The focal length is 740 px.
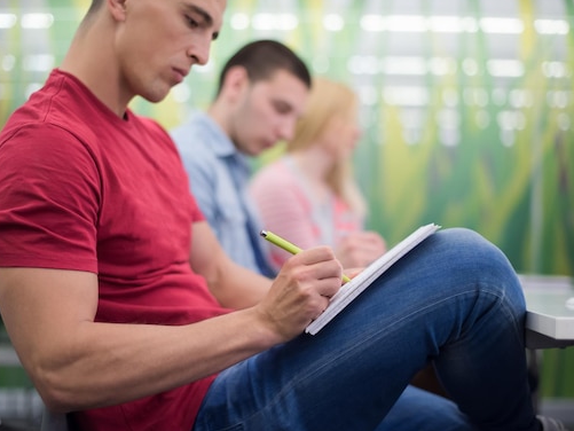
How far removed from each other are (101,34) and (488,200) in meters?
3.28

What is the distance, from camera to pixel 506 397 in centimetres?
114

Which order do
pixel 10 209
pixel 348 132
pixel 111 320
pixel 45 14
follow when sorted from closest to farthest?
pixel 10 209 < pixel 111 320 < pixel 348 132 < pixel 45 14

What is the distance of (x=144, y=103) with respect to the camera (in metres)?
4.18

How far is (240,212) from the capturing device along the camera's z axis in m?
2.28

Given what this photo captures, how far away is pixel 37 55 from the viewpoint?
414 cm

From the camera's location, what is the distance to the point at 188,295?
123 centimetres

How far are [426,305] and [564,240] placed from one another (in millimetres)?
3440

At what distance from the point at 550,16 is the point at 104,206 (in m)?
3.72

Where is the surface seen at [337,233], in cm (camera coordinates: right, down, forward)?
(22, 8, 319)

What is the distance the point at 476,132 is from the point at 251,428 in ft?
11.3

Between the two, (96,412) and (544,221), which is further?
(544,221)

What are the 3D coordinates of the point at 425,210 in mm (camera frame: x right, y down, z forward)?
(781, -29, 4196)

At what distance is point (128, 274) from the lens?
1131 millimetres

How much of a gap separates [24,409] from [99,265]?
3225 mm

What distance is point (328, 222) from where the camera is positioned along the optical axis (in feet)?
10.3

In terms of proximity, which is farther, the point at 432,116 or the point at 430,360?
the point at 432,116

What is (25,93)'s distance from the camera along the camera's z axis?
4160mm

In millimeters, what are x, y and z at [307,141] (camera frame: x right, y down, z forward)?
(88, -315, 3172)

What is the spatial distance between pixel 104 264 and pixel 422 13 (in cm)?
349

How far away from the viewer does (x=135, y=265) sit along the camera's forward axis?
1143 millimetres

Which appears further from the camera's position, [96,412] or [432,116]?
[432,116]

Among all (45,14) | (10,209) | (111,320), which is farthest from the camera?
(45,14)
